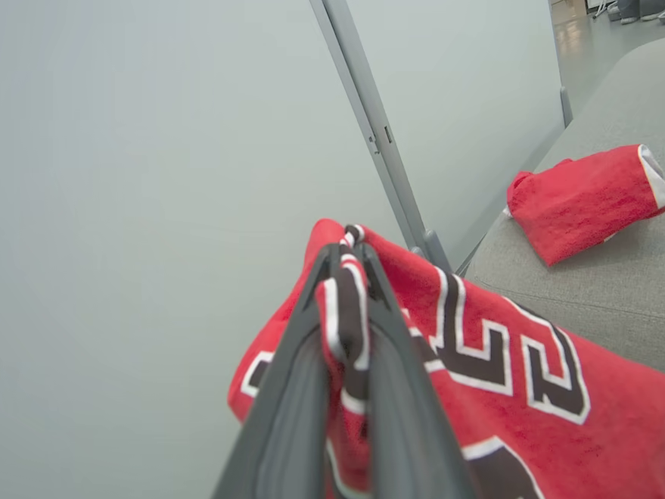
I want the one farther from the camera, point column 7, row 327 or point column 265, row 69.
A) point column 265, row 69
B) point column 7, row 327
A) point column 265, row 69

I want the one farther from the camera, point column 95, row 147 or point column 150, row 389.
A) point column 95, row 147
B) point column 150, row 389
B) point column 150, row 389

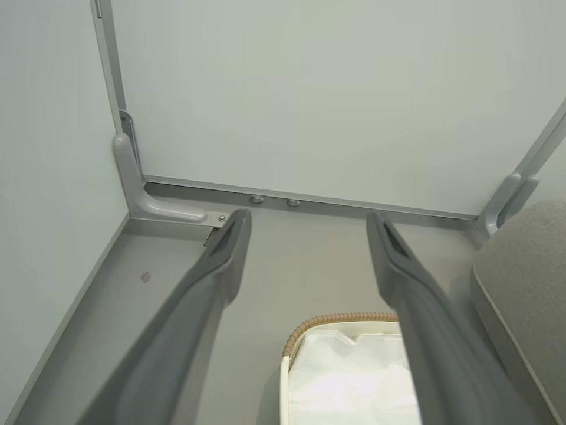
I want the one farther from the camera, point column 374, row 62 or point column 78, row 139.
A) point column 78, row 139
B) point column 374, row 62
B) point column 374, row 62

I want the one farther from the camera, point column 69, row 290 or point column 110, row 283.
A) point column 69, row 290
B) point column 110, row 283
B) point column 110, row 283

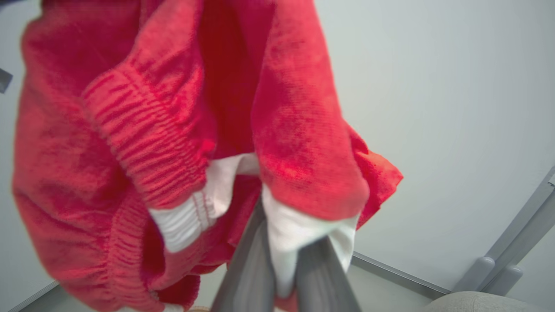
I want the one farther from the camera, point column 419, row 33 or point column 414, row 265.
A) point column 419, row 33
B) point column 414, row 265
B) point column 414, row 265

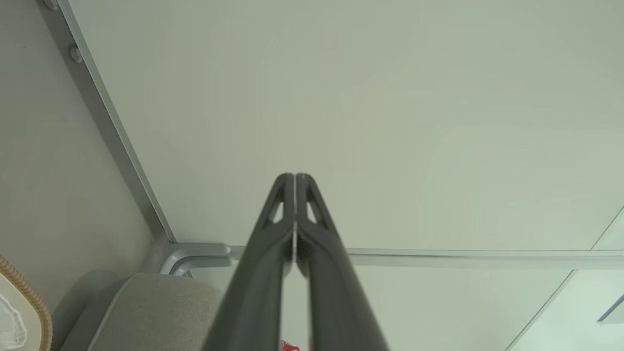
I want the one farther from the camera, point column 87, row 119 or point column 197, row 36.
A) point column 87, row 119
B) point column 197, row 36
A) point column 87, row 119

